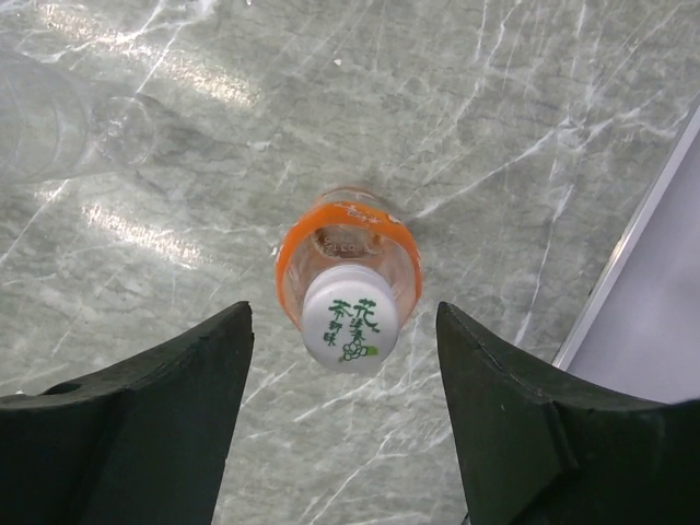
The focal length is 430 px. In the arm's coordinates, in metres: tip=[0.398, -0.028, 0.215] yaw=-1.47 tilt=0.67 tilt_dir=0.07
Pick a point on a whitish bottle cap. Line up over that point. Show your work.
Whitish bottle cap: pixel (351, 325)
Spot straight below the gripper: (342, 313)
Gap right in the picture: about 0.003 m
Gap up in the picture: about -0.004 m
Picture right, in the arm's axes = (cos(yaw), sin(yaw)) = (cos(-1.47), sin(-1.47)) = (0.101, -0.995)
Picture up, in the arm's axes = (-sin(yaw), cos(yaw)) = (0.995, 0.101)
Move = gap right * picture right + gap up * picture up = 0.003 * (0.101, -0.995) + (-0.004) * (0.995, 0.101) = (-0.004, -0.003) m
Target = tip + move = (0.398, -0.028) + (-0.004, -0.003) = (0.394, -0.031) m
Length of the move = sqrt((-0.004)^2 + (-0.003)^2) = 0.005 m
Lined up to begin with (within 0.02 m)? 0.005 < 0.02, so yes
